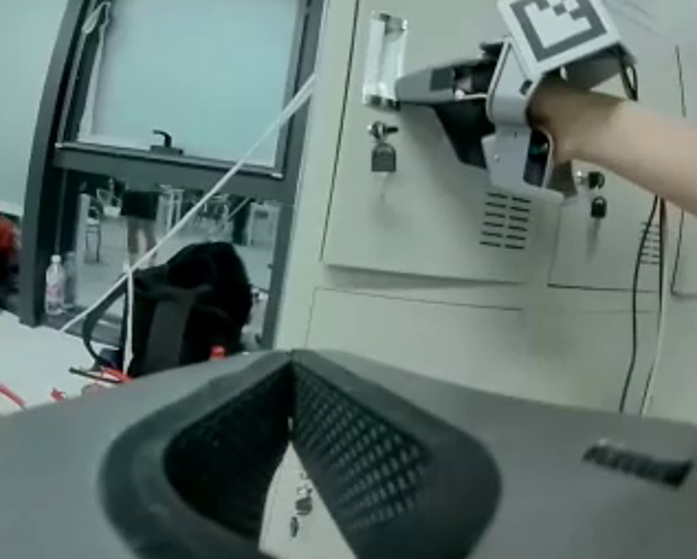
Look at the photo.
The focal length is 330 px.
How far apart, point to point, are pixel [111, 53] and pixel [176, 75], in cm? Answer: Best guess: 30.3 centimeters.
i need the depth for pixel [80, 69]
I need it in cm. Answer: I'd say 77.4 centimeters.
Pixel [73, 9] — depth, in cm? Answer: About 66.1 centimeters.
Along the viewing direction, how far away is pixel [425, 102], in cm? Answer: Depth: 26.4 centimeters.
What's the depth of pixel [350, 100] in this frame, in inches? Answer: Maybe 12.6 inches.
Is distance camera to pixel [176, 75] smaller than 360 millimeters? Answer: No
